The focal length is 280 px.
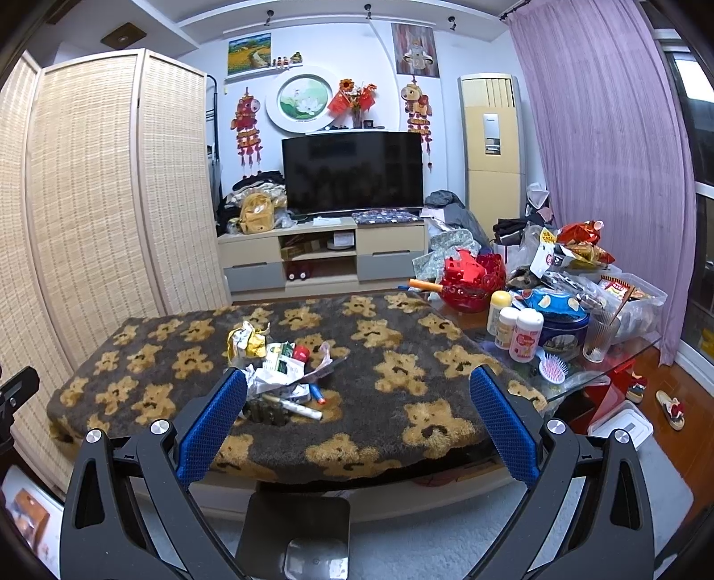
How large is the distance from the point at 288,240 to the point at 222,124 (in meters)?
1.272

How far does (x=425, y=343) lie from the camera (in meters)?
0.580

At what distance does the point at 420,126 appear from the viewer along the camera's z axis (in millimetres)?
1965

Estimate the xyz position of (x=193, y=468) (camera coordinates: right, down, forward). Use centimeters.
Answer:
(-5.3, 5.7, 6.5)

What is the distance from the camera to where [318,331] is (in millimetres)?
657

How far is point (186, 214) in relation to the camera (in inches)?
40.27

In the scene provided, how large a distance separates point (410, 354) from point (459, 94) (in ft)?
6.947

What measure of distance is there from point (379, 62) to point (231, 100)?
1299 mm

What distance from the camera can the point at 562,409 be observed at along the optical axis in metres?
0.520

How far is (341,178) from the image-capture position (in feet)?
6.376

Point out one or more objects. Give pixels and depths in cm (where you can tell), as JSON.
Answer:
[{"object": "crumpled yellow wrapper", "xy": [244, 341], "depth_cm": 45.8}, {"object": "hairbrush", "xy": [554, 369], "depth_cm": 42.7}, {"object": "glass table", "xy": [576, 379]}, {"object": "white marker", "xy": [295, 407], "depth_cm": 40.4}, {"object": "small red cap", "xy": [301, 354], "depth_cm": 53.6}]

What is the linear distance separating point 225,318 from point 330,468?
1.812 feet

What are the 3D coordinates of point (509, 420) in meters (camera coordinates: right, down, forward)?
(0.054, 0.045, 0.079)

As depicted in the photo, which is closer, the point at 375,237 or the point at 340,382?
the point at 340,382

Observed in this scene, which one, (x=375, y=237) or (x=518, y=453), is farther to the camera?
(x=375, y=237)

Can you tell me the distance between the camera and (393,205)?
2.047 meters

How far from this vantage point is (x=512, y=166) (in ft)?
5.271

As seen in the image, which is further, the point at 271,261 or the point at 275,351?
the point at 271,261
